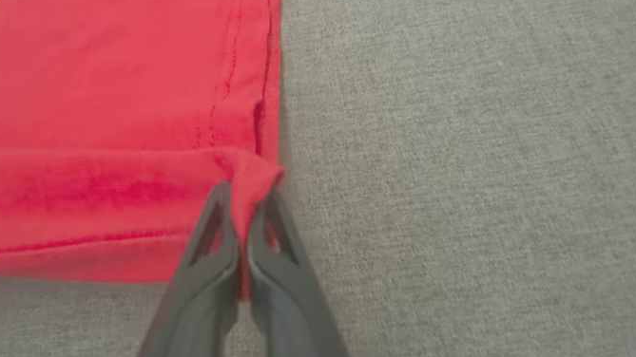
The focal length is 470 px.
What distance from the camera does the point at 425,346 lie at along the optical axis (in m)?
0.129

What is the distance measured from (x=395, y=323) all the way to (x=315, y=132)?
69mm

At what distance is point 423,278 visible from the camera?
0.138 m

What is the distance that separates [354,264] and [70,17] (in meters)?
0.176

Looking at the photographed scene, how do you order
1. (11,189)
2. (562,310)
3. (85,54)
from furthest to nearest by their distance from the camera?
(85,54) > (11,189) > (562,310)

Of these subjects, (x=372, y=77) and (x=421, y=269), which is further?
(x=372, y=77)

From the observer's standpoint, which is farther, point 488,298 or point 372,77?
point 372,77

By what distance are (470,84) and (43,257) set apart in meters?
0.157

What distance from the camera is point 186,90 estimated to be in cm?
17.5

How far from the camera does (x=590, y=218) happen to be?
141 millimetres

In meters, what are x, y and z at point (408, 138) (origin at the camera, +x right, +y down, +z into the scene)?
(0.030, -0.014, 0.161)

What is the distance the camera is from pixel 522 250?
13.9 centimetres

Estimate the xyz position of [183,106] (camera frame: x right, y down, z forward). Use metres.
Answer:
(-0.050, -0.027, 0.170)

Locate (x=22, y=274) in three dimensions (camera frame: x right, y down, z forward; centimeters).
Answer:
(-10.0, 3.3, 14.7)

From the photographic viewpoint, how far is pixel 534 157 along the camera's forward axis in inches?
6.05

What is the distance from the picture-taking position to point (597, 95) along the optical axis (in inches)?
6.50

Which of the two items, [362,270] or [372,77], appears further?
[372,77]

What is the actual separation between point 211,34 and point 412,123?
9.2cm

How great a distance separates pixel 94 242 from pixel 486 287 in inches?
4.68

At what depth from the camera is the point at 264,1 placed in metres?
0.198

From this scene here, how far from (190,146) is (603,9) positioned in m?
0.163

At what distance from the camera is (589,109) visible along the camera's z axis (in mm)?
162

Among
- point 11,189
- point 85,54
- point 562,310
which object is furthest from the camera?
point 85,54
